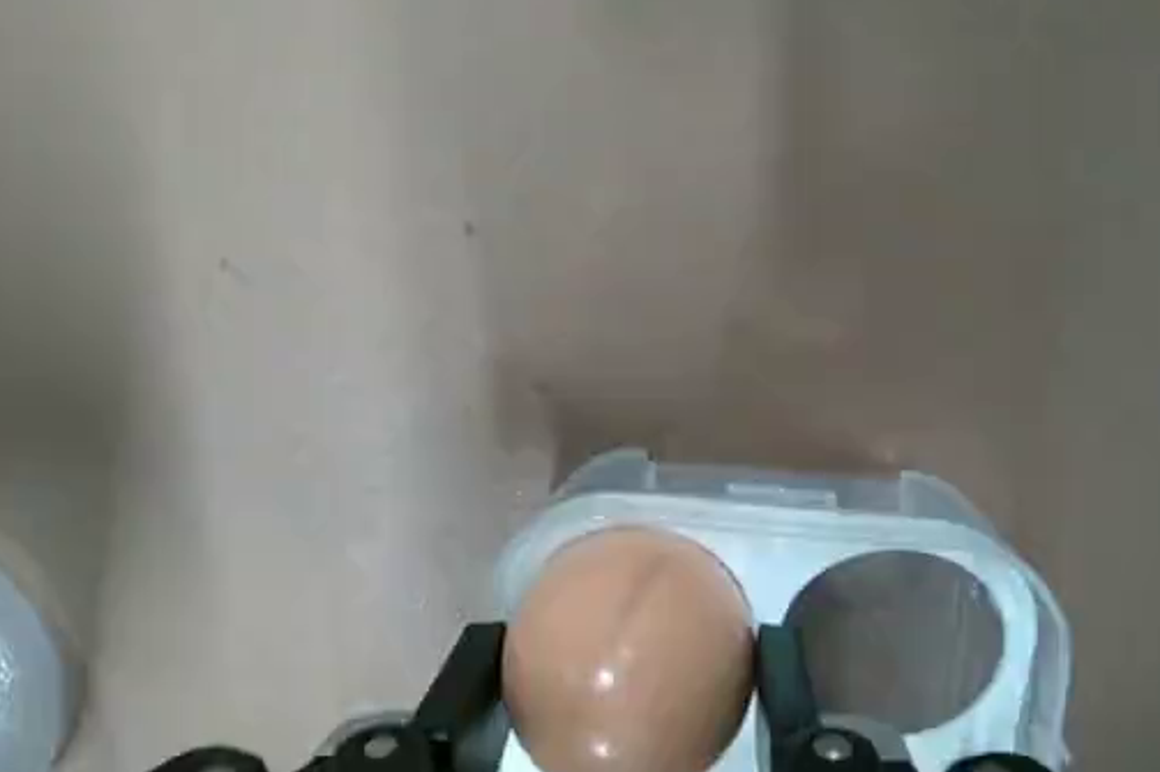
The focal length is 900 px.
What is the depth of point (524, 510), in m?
0.194
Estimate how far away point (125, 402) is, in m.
0.194
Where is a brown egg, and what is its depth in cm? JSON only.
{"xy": [626, 662], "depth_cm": 12.9}
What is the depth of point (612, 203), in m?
0.177
